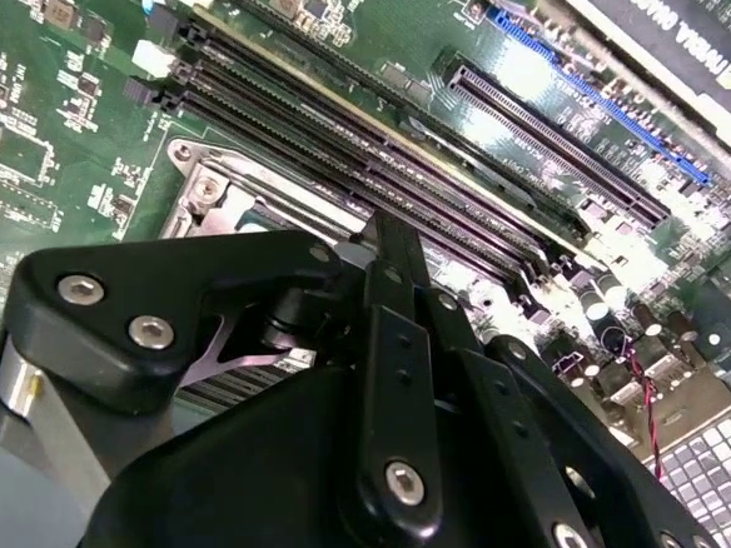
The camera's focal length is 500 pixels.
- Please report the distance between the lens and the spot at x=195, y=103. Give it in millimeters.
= 149
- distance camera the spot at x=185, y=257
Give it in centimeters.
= 9.1
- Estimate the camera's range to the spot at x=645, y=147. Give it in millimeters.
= 164
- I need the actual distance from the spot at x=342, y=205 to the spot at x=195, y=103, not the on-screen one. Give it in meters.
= 0.057
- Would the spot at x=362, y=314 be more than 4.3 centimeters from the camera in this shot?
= Yep
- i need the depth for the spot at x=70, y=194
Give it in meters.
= 0.169
